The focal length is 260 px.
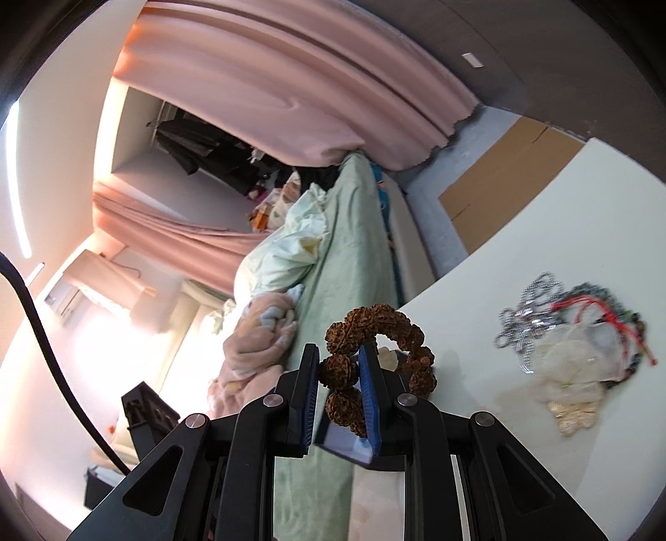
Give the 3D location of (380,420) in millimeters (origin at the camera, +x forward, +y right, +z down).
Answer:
(70, 13, 41)

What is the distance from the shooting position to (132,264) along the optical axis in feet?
6.734

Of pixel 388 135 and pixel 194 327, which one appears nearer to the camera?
pixel 388 135

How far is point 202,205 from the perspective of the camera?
2044mm

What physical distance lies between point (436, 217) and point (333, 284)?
2.618ft

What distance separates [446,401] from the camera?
8.35 inches

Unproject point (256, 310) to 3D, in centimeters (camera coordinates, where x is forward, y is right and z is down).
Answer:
(69.0, -22.4, 6.7)

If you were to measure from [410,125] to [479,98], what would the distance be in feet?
1.687

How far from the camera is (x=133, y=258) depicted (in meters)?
2.102

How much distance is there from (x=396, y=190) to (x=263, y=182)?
5.627 feet

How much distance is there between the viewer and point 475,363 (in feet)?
0.675

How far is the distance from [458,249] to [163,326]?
7.756ft

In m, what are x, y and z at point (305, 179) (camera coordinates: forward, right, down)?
(1.409, -0.183, -0.628)

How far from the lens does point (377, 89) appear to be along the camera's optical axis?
1.067m

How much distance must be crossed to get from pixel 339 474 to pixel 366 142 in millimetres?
1544

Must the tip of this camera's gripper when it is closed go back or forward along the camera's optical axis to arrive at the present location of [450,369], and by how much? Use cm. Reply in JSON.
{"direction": "forward", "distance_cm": 10.0}

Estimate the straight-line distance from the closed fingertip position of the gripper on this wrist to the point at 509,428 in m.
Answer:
0.153

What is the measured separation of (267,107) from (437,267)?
4.152 feet

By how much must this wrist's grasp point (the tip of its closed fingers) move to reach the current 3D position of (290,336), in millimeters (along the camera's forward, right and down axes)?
(501, -116, 90)

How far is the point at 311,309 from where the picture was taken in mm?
664

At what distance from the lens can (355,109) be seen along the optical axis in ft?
3.921

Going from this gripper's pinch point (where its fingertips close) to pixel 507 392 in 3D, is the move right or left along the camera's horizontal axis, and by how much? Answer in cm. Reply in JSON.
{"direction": "right", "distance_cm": 13.8}

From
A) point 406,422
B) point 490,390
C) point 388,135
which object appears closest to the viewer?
point 406,422

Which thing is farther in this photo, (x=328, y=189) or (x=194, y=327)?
(x=194, y=327)

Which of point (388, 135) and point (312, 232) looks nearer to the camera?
point (312, 232)

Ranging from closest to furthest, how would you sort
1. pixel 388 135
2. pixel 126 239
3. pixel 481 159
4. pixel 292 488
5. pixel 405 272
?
pixel 292 488
pixel 405 272
pixel 481 159
pixel 388 135
pixel 126 239

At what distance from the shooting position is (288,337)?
618mm
